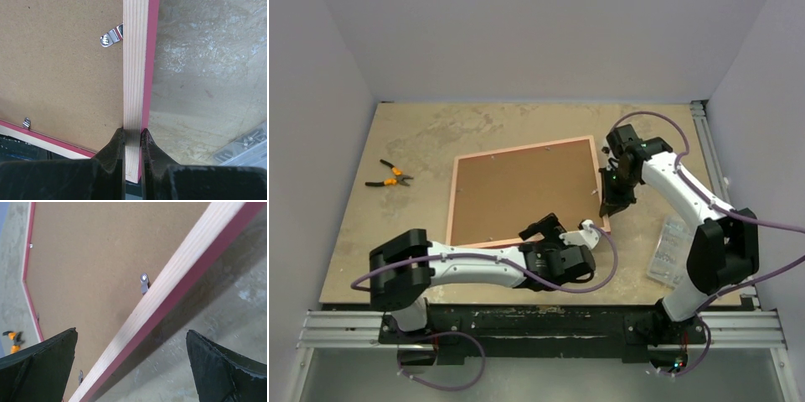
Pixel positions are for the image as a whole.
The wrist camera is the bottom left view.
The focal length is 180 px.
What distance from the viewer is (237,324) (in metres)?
0.171

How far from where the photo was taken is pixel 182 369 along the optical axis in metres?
0.210

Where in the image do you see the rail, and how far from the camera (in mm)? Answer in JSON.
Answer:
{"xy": [179, 264], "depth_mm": 109}

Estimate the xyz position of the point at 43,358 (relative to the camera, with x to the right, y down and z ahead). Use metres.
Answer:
(-0.048, 0.030, 0.097)

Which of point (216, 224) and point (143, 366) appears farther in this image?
point (143, 366)

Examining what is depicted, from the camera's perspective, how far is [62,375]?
0.120 metres

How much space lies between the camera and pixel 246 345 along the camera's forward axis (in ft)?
0.547

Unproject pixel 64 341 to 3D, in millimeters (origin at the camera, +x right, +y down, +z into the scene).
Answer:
(-47, 27, 124)

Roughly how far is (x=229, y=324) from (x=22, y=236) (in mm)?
529

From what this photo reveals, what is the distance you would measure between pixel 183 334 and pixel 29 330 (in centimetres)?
42.5

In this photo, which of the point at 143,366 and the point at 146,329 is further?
the point at 143,366

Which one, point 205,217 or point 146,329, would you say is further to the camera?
point 146,329

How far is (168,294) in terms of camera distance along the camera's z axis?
0.380 ft

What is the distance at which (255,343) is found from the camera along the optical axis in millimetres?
162

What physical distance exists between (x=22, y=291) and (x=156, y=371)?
437 mm

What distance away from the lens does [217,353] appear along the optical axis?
0.305 ft

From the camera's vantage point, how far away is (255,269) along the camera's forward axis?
0.160m
